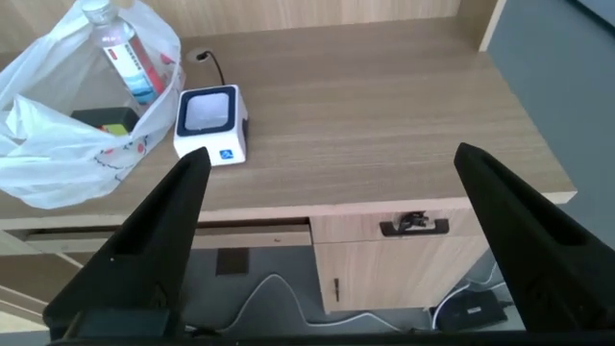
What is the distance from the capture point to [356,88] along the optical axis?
57.8 centimetres

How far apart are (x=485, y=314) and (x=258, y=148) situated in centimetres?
95.8

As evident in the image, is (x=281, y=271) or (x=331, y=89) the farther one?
(x=281, y=271)

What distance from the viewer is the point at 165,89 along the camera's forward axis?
1.627 feet

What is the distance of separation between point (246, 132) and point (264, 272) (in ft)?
2.43

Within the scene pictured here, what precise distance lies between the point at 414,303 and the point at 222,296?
2.081 feet

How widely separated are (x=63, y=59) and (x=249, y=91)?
31.1 centimetres

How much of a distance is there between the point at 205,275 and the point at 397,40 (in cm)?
97.6

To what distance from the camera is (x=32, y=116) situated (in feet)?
1.29

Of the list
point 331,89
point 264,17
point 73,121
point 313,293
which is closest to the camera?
point 73,121

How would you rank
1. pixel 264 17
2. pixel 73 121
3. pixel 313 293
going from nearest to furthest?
pixel 73 121 → pixel 264 17 → pixel 313 293

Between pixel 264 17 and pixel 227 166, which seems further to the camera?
pixel 264 17

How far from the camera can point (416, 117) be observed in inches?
20.64

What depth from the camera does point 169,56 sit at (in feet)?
1.86

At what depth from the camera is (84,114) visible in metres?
0.49

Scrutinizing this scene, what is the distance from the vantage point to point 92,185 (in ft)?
1.51

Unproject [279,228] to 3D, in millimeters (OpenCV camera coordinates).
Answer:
(-47, 93, 520)

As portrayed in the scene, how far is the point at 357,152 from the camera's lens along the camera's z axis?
488mm

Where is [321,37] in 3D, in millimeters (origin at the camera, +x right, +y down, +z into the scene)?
(31, -303, 700)

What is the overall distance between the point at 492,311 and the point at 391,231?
77.0 centimetres

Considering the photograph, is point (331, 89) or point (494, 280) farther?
point (494, 280)

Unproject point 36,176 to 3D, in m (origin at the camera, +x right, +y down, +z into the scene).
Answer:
(-0.373, 0.005, 0.426)

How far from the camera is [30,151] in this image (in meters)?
0.40
